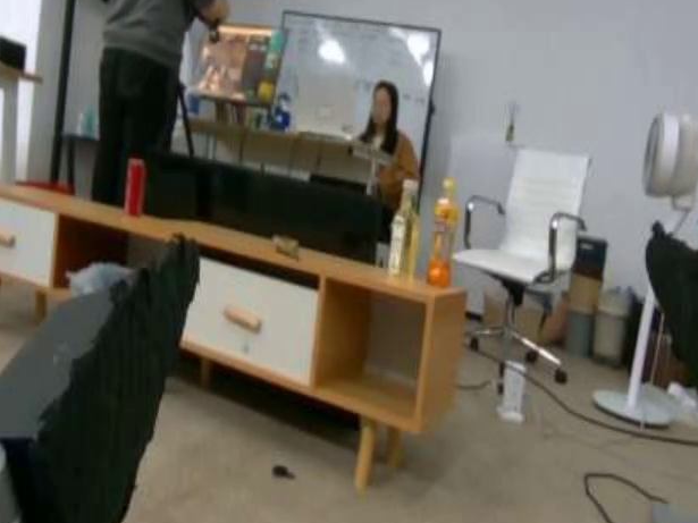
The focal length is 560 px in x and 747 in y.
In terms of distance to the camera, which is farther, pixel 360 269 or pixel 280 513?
pixel 360 269

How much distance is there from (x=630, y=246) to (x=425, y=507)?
121.98 inches

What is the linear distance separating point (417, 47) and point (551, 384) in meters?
2.479

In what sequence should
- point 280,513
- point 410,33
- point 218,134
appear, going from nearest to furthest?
1. point 280,513
2. point 218,134
3. point 410,33

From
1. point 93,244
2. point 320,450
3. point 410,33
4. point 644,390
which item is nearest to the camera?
point 320,450

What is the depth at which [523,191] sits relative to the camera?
9.746 ft

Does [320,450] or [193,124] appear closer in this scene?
[320,450]

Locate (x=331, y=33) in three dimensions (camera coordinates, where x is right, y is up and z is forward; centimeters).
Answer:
(-12.6, 142.9, 459.8)

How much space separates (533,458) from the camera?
1641 mm

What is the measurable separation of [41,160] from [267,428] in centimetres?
291.6

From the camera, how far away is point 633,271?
371.8 cm

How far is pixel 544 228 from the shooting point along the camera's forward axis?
2808mm

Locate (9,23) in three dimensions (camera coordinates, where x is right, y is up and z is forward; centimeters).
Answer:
(-218.7, 115.9, 368.5)

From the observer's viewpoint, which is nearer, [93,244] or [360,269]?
[360,269]

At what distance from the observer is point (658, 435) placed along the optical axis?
2.047 metres

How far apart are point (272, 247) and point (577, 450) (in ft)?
3.593

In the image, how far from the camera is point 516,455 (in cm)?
165.9

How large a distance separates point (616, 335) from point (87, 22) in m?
3.754

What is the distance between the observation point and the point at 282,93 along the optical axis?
3.029 m

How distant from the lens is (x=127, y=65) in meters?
2.453

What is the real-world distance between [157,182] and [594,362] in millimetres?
2539

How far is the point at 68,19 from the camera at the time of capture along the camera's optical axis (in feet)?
12.250

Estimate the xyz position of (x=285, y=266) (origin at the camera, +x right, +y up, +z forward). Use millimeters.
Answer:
(-158, -8, 1437)
